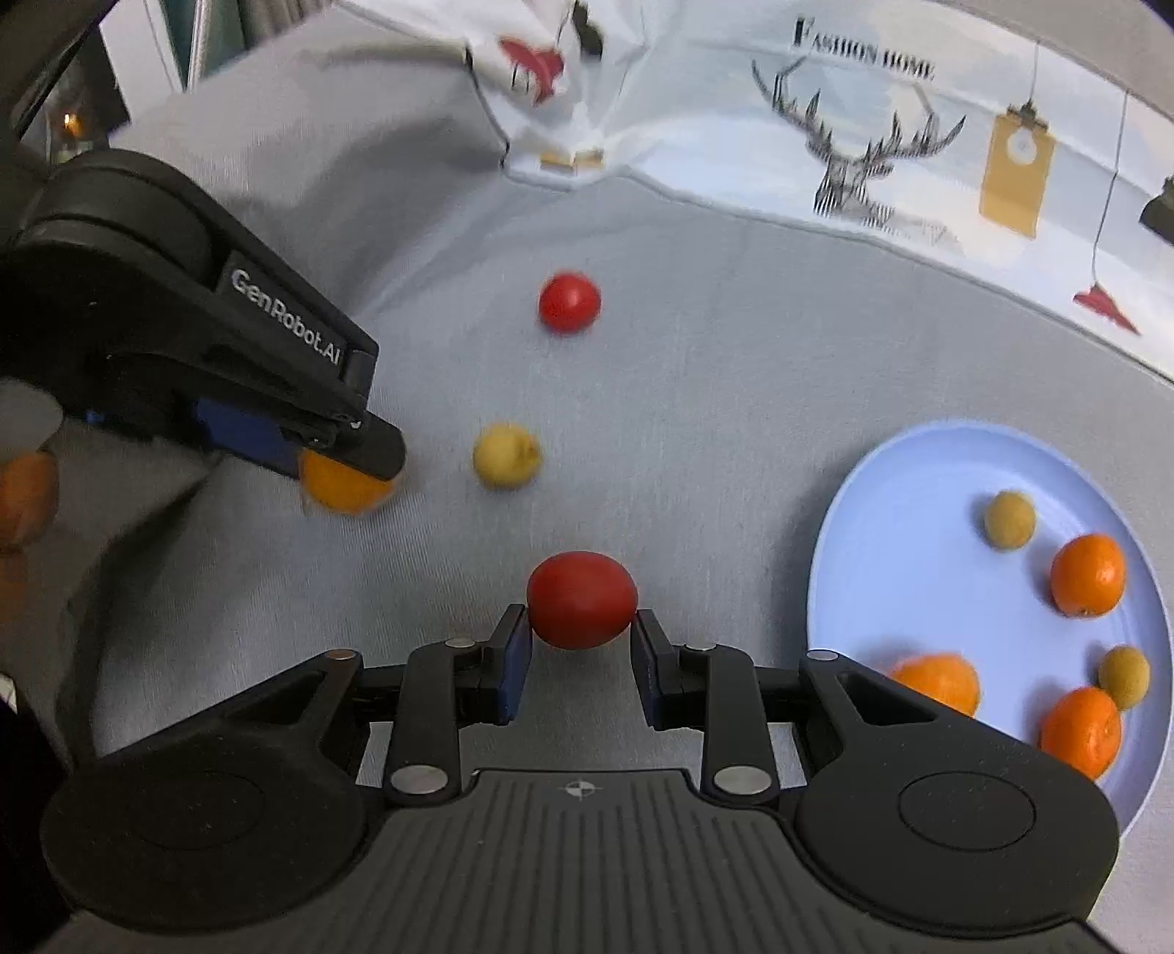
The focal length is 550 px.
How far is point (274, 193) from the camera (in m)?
0.214
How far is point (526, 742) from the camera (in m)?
0.174
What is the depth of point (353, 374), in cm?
11.7
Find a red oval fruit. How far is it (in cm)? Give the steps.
Pixel: (582, 599)
Edges: (527, 601), (637, 601)
Size in pixels = 637 − 527 = 110 px
Actual size ≈ 2.8 cm
Distance from the camera = focal length × actual size / size in pixels = 550 × 2.8 / 110 = 14.0 cm
